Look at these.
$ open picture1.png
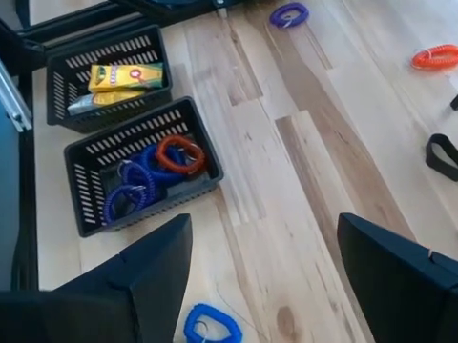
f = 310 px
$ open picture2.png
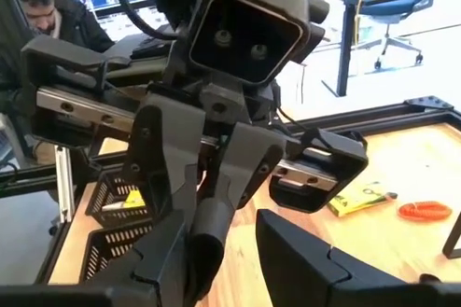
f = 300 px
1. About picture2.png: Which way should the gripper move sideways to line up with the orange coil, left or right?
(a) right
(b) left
(a)
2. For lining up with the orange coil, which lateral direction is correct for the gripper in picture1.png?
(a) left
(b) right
(b)
